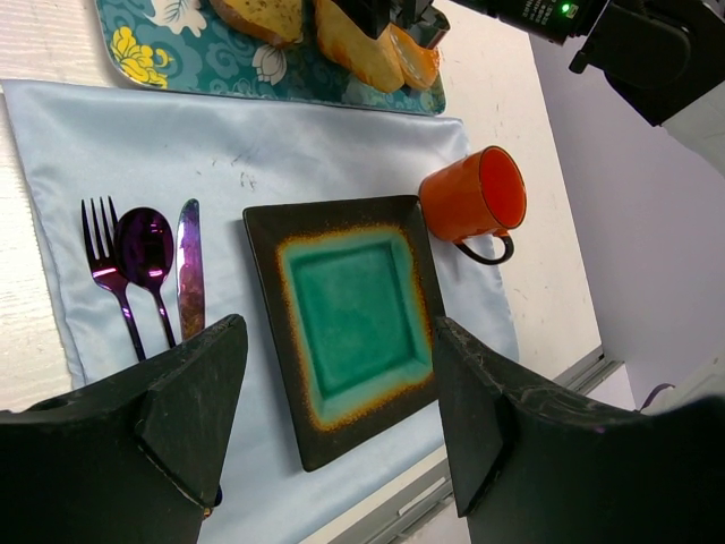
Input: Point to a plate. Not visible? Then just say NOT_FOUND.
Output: column 352, row 322
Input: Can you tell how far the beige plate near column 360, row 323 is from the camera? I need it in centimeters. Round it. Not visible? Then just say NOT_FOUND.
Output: NOT_FOUND
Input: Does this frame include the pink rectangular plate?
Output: no
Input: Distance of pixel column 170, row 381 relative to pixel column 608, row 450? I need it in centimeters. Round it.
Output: Close to 8 cm.
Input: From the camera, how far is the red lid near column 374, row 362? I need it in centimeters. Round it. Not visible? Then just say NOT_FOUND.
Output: NOT_FOUND
